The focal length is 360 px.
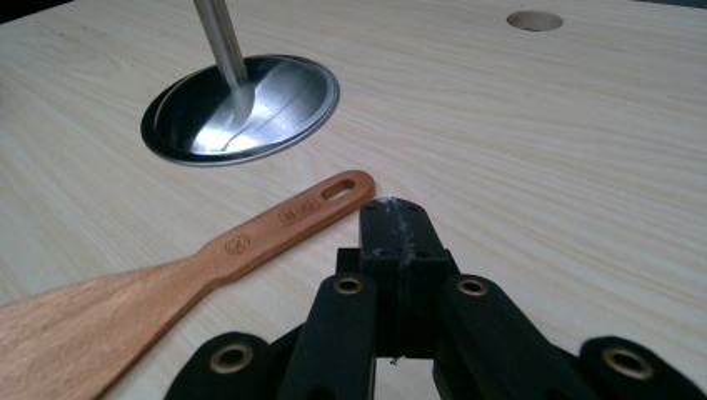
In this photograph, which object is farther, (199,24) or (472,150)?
(199,24)

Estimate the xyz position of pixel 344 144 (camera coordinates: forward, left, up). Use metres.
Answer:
(0.231, 0.005, 0.035)

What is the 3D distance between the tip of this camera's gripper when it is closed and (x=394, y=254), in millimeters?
37

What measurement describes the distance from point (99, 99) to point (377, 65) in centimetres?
23.2

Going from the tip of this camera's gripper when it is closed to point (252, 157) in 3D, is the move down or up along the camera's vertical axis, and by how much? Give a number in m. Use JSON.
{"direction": "up", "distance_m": 0.033}

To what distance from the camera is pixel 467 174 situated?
0.669 feet

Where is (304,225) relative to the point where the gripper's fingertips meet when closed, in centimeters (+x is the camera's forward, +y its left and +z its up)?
(6.7, 3.3, -0.6)

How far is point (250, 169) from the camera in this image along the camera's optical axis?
8.81 inches

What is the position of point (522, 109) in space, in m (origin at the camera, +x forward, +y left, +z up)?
(0.239, -0.112, 0.060)

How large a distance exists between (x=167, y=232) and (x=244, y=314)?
71 mm

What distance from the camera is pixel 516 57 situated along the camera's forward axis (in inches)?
11.19

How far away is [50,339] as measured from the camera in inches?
6.16

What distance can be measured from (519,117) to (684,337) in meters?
0.14

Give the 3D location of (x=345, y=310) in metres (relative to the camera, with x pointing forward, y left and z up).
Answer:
(0.062, 0.001, -0.019)

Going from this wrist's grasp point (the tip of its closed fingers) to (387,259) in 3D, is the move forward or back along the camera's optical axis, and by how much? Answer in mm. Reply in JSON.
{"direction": "back", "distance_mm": 38}

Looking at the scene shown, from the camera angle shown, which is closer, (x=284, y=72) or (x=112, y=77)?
(x=284, y=72)

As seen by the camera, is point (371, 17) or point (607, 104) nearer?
point (607, 104)

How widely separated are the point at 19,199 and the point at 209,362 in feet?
0.82

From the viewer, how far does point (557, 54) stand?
0.926 ft

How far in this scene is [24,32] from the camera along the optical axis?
41.8cm

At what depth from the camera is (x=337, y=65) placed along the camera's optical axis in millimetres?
300

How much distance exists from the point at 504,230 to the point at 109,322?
0.610 ft

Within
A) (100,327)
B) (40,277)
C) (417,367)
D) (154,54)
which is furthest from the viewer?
(154,54)

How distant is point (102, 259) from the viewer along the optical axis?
0.606ft

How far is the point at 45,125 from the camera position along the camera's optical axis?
0.910 feet

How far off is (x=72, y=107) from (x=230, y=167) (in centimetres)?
17.5

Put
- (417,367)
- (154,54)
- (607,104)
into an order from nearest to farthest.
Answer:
1. (417,367)
2. (607,104)
3. (154,54)
